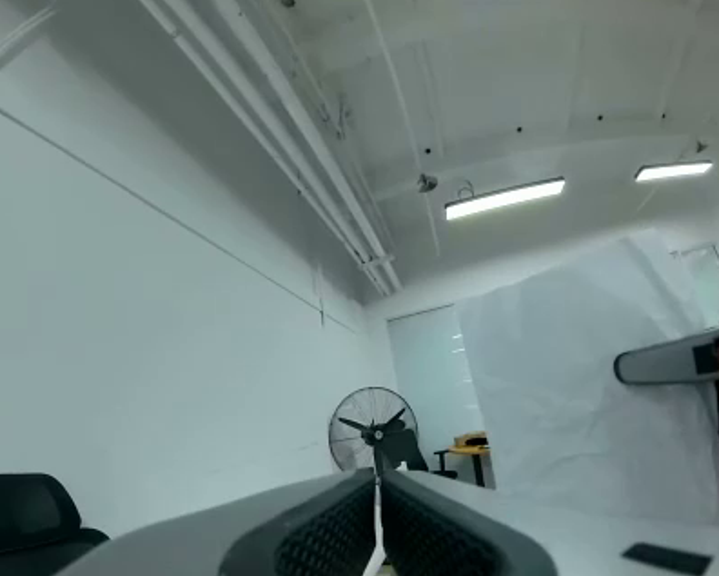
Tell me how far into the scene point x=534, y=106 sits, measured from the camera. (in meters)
It's about 2.390 meters away.

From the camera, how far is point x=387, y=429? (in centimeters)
Roughly 200.9 centimeters.

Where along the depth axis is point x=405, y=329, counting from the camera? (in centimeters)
It's roughly 347.5 centimeters from the lens.

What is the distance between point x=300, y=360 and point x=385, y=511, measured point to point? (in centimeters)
Straight line: 186.1 centimeters.

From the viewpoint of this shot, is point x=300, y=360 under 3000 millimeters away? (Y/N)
Y

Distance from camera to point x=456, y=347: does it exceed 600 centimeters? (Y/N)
N

